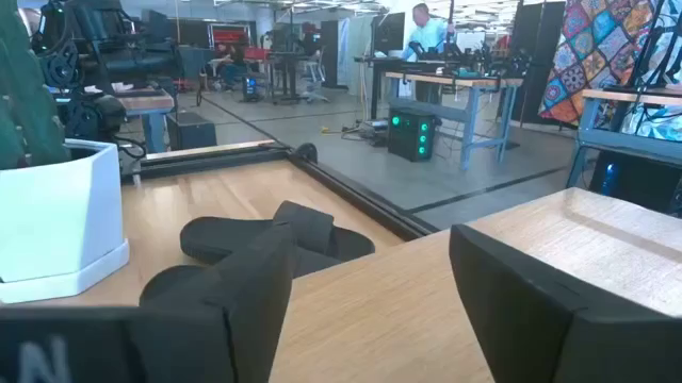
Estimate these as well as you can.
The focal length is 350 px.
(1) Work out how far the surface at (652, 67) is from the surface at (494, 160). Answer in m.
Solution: 1.463 m.
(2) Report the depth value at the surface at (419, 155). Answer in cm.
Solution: 366.5 cm.
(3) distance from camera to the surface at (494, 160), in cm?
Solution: 373.4 cm.
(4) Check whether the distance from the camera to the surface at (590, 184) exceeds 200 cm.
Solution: Yes.
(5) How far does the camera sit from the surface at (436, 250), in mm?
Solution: 186 mm.
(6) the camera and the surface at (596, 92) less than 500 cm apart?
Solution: Yes.
